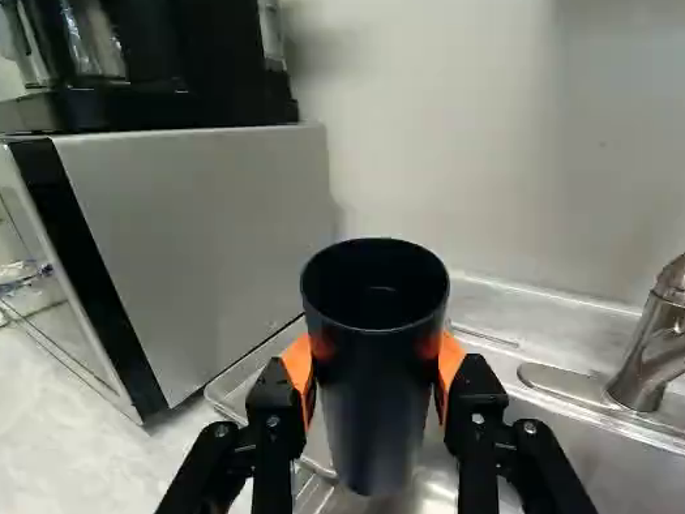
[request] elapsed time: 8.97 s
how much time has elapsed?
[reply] The elapsed time is 8.97 s.
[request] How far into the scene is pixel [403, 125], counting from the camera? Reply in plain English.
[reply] Its depth is about 51.2 cm.
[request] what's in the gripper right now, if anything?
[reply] The gripper is holding a black cup between its orange fingertips.
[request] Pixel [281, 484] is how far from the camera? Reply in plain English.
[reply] 9.6 cm or so.
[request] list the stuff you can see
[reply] black cup, gripper fingers, sink, tap, silver box-shaped appliance, black item on top, counter, wall
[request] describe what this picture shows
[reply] A gripper with orange fingertips holds a black cup near a metal sink with a tap, next to a silver and black microwave-like appliance on a light counter.
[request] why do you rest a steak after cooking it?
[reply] Resting lets the juices settle back into the meat so fewer run out when you cut it.
